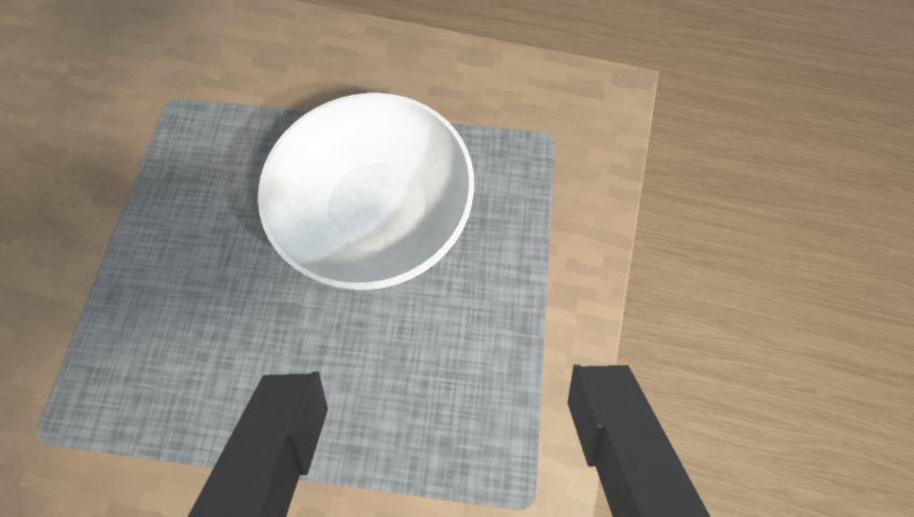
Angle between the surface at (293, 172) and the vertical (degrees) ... 43°
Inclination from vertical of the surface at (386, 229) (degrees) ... 90°
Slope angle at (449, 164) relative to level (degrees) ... 45°
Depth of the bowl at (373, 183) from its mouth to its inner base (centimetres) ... 3 cm
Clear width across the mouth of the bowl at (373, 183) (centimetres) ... 13 cm
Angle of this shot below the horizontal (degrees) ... 72°
